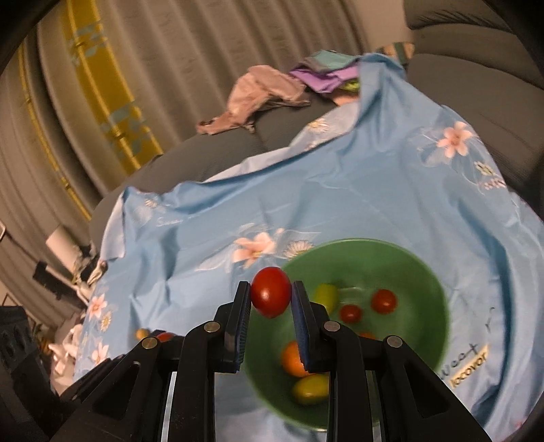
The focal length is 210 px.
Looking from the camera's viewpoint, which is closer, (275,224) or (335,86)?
(275,224)

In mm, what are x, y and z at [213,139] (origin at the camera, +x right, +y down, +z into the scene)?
(-183, -297, 605)

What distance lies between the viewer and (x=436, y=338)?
0.130 metres

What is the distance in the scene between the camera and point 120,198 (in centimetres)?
56.5

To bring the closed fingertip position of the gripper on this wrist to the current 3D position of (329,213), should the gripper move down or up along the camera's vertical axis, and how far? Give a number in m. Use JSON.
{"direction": "up", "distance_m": 0.076}

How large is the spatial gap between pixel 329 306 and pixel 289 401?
124 mm

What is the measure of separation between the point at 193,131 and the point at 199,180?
20.08 inches

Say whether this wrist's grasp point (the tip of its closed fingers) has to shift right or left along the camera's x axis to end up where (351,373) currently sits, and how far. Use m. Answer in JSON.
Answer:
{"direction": "right", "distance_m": 0.024}

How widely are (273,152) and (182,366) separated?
579 millimetres

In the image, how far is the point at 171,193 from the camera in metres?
0.577

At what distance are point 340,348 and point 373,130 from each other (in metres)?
0.623

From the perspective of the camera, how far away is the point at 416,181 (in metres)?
0.370

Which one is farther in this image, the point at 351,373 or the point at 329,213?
the point at 329,213

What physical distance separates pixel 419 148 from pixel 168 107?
1.059 m

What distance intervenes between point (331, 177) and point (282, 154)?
0.550 feet

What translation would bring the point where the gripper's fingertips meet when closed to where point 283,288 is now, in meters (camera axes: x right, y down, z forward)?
(0.006, -0.006, -0.015)

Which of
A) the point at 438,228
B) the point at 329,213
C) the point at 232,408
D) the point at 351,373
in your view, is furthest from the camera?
the point at 329,213

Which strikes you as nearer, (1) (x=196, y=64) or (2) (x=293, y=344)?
(2) (x=293, y=344)

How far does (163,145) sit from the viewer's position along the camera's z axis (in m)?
0.932

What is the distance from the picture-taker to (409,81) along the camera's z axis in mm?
449

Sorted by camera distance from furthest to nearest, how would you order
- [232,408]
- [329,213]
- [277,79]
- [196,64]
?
1. [196,64]
2. [277,79]
3. [329,213]
4. [232,408]

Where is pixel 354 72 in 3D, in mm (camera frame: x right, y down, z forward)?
(242, -467, 443)

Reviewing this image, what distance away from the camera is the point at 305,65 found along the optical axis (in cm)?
51.2

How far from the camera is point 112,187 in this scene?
88.0 cm

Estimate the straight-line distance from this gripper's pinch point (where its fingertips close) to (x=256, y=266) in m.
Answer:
0.196

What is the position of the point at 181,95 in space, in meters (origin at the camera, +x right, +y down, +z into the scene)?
(-0.438, -0.677, 0.796)

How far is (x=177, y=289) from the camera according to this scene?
37.9cm
